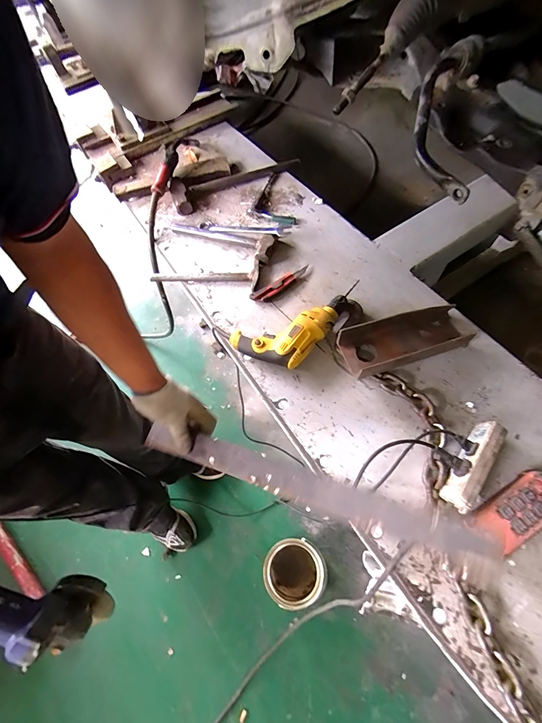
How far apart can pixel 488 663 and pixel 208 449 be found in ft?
1.72

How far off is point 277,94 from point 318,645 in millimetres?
3045

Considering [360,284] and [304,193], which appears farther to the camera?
[304,193]

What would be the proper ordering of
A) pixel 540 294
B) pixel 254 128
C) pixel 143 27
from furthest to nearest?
pixel 254 128 > pixel 540 294 > pixel 143 27

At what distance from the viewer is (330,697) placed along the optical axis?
848mm

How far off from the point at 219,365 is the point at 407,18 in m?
1.10

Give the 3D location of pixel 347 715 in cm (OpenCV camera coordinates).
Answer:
(19.9, 91.6, 82.9)

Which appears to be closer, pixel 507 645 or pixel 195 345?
pixel 507 645

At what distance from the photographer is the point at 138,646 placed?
92.9 cm

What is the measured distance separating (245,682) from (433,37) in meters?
1.62

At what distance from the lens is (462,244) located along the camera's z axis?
0.96 meters

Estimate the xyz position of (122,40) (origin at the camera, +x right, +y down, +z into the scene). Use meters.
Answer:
(-0.335, -0.724, 0.723)

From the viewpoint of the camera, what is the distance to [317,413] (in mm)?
684

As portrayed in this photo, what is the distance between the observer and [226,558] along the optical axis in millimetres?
1017

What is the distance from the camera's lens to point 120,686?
888 millimetres

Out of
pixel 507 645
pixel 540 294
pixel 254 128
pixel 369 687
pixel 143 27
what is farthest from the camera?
pixel 254 128

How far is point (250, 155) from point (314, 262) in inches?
23.64

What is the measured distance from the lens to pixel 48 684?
890 mm

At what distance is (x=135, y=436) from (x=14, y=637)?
0.35 m

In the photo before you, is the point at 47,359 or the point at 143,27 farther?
the point at 143,27

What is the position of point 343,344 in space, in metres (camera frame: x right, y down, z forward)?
(0.158, -0.037, 0.697)

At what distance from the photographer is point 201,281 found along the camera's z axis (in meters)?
0.87

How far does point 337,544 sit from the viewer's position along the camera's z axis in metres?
1.02
